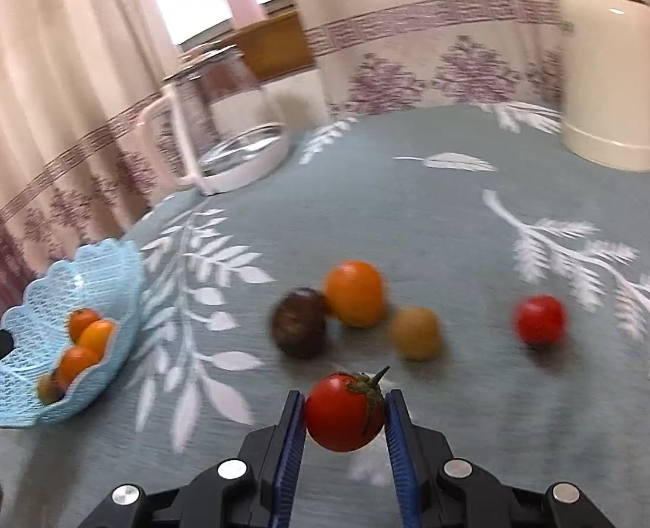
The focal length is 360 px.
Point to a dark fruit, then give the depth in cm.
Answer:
(299, 323), 19.8 cm

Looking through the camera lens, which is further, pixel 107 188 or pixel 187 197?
pixel 107 188

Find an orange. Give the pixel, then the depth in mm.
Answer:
(356, 293), 201 mm

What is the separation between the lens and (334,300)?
20.4 centimetres

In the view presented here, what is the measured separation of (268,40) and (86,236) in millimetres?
651

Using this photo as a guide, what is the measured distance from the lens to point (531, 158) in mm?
311

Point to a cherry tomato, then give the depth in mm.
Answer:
[343,415], 103 mm

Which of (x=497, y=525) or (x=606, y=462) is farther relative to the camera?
(x=606, y=462)

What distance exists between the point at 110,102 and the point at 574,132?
2.665ft

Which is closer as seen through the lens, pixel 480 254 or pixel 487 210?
pixel 480 254

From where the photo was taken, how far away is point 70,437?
0.206 m

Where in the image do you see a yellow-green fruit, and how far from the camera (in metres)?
(416, 333), 0.175 metres

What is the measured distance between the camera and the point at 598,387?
0.130m

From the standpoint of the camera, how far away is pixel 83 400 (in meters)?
0.198

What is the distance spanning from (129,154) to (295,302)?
701 mm

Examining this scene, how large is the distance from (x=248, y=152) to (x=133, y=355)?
1.030 feet

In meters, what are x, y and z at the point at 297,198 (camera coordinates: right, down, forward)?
(-0.029, -0.069, 0.375)

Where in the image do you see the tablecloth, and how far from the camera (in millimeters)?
(407, 204), 300 millimeters

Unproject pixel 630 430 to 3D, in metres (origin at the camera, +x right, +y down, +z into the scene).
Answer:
(0.140, 0.071, 0.106)

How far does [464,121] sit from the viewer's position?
42.2 cm

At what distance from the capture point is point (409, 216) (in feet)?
0.940

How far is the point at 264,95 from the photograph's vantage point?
1.534 feet

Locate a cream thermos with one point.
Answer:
(612, 70)
